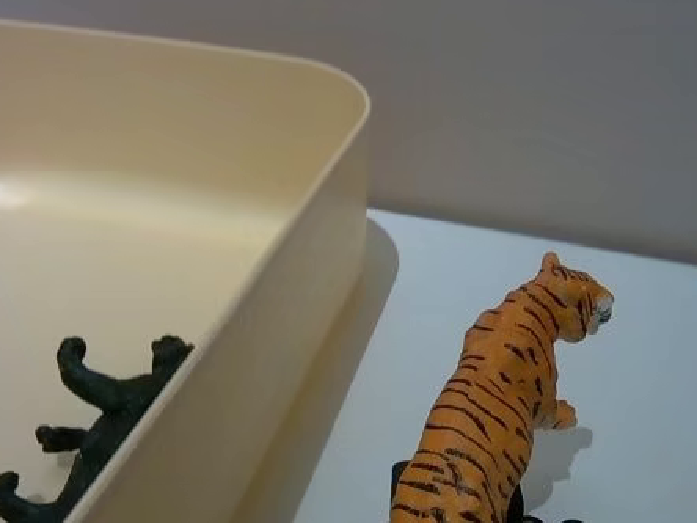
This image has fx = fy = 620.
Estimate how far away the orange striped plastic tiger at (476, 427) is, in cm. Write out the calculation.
True size ≈ 2.7 cm
Edge pixels: (431, 406), (531, 453)
Size in the image = √((531 - 431)² + (453 - 406)²) = 110 px
Depth = focal length × true size / size in the image = 620 × 2.7 / 110 = 15.2 cm
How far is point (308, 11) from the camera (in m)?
0.266
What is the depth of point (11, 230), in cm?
29.6
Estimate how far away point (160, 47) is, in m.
0.267
